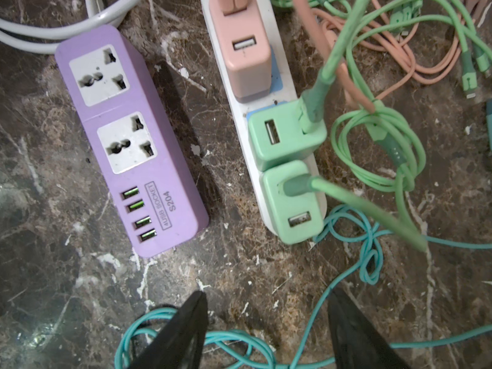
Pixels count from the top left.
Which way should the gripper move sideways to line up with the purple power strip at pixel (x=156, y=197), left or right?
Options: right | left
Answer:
left
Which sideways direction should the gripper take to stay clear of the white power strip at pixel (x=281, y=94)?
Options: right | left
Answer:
left
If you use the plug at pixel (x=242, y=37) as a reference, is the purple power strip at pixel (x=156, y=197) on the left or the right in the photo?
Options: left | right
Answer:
left
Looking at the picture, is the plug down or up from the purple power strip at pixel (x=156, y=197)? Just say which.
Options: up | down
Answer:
up
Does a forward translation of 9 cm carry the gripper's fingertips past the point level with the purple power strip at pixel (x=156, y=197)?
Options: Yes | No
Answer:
Yes
